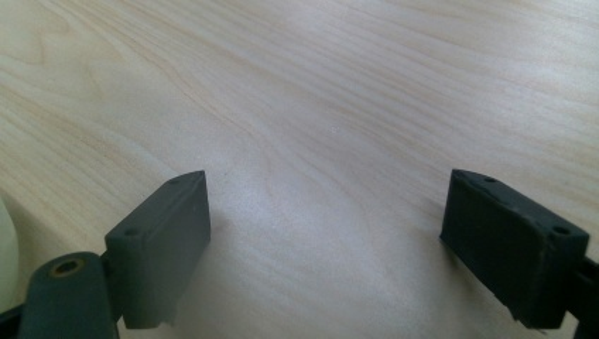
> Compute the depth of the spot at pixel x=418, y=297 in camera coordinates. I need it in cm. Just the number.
9.3
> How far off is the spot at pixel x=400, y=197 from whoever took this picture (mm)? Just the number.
109
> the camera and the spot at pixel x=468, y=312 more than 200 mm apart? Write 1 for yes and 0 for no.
0
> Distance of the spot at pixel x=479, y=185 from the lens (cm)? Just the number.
7.6
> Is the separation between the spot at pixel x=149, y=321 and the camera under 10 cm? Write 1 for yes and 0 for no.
1
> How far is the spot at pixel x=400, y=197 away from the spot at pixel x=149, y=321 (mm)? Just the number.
84
